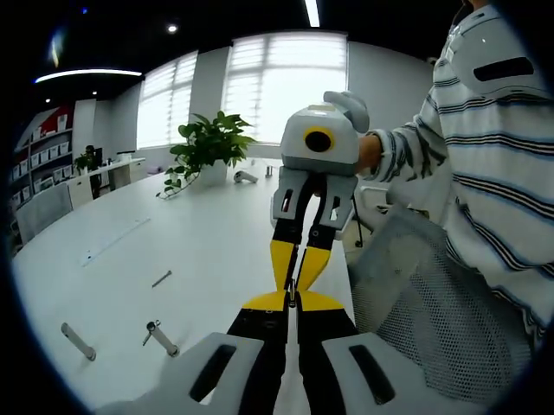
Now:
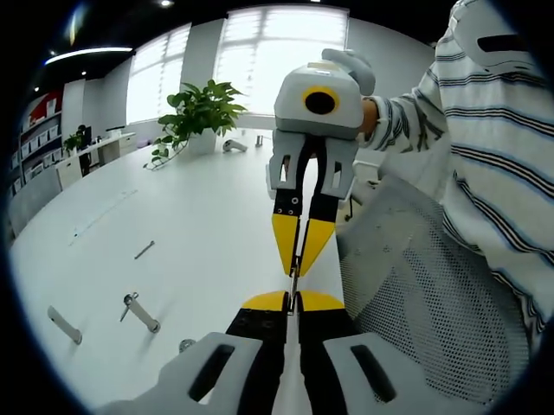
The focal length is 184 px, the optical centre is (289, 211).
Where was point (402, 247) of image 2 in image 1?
[410, 273]
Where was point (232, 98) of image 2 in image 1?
[241, 130]
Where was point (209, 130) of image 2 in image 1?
[221, 162]
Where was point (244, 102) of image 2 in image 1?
[253, 132]
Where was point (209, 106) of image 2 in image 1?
[219, 138]
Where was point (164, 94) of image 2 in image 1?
[173, 122]
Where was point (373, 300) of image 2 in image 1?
[383, 324]
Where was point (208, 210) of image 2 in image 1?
[222, 242]
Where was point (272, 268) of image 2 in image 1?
hidden
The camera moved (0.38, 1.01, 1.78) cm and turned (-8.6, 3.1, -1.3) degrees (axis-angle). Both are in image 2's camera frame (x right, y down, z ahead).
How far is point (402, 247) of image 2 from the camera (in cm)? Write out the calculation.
In image 1: (410, 273)
Lens distortion: too large to triangulate
Depth by eye ≈ 22.3 cm
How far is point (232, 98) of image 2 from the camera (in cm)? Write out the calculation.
In image 1: (241, 130)
Lens distortion: too large to triangulate
Depth by eye ≈ 69.0 cm
